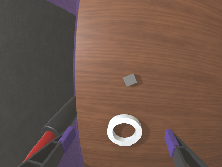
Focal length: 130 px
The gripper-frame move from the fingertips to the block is 1.1 centimetres to the right, 0.2 centimetres up and 25.1 centimetres forward.
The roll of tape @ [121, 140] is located 32.8 centimetres from the end effector's fingertips.
